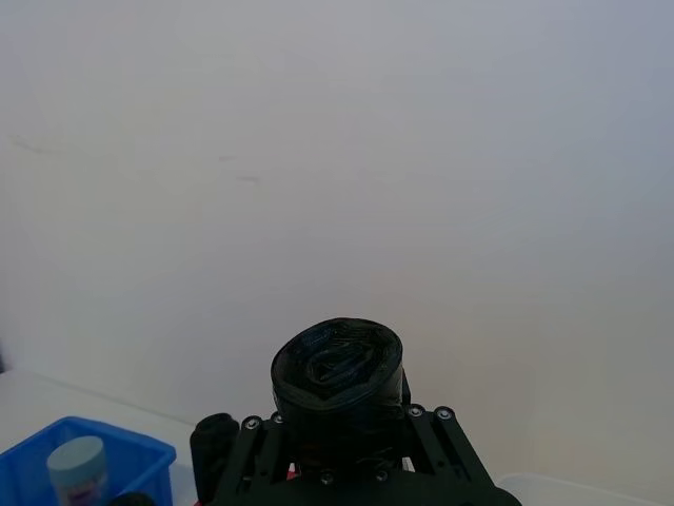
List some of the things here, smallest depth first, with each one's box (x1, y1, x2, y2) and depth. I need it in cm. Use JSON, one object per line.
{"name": "white plastic bottle", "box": [47, 436, 108, 506], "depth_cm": 40.3}
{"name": "blue plastic bin", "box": [0, 417, 176, 506], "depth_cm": 46.0}

